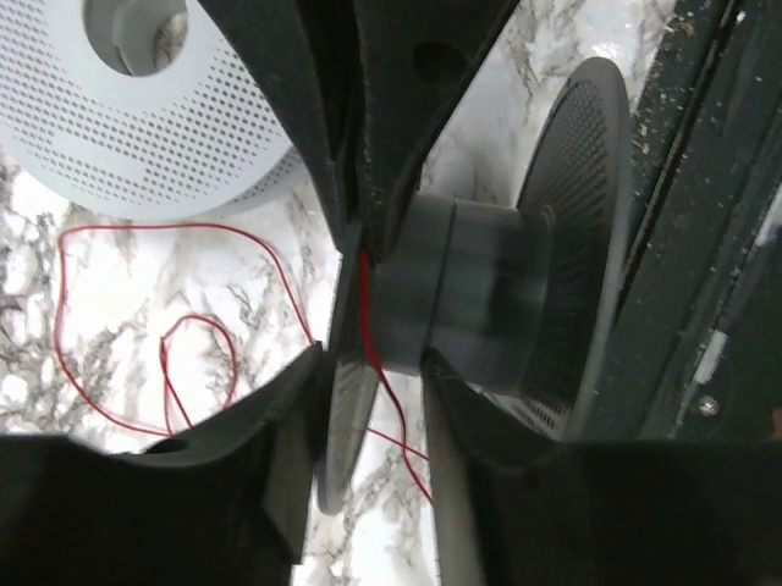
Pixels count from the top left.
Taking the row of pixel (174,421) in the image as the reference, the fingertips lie above it.
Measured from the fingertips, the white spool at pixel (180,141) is 17.2 centimeters away.
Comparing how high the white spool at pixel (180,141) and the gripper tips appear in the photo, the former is higher.
